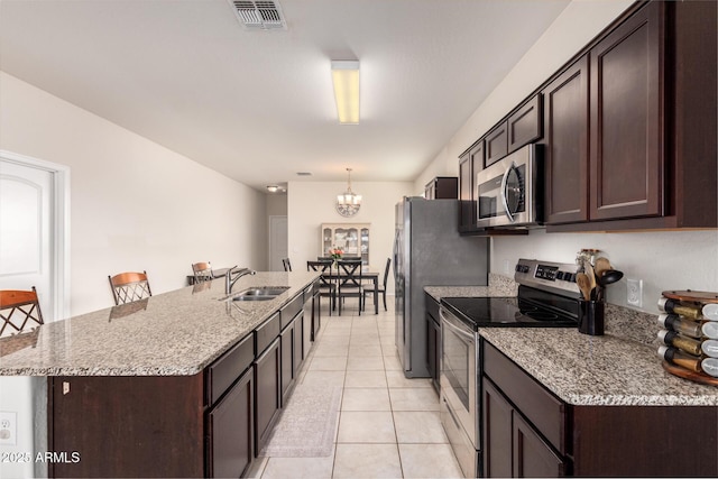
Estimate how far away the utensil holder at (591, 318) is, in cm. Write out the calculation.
Edges: (591, 300), (591, 335)
Physical size ≈ 15.9 cm
Apparent size = 335 - 300 = 35 px
Focal length ≈ 330 px
Depth = focal length · physical size / apparent size = 330 · 15.9 / 35 = 149.9 cm
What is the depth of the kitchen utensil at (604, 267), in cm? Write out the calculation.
Edges: (594, 271), (609, 260)
Physical size ≈ 8.5 cm
Apparent size = √((609 - 594)² + (271 - 260)²) = 19 px
Depth = focal length · physical size / apparent size = 330 · 8.5 / 19 = 147.6 cm
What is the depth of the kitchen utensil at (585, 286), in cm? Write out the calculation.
Edges: (580, 272), (590, 300)
Physical size ≈ 13.4 cm
Apparent size = √((590 - 580)² + (300 - 272)²) = 30 px
Depth = focal length · physical size / apparent size = 330 · 13.4 / 30 = 147.4 cm
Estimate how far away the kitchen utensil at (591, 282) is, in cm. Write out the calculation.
Edges: (586, 261), (591, 300)
Physical size ≈ 17.6 cm
Apparent size = √((591 - 586)² + (300 - 261)²) = 39 px
Depth = focal length · physical size / apparent size = 330 · 17.6 / 39 = 148.9 cm
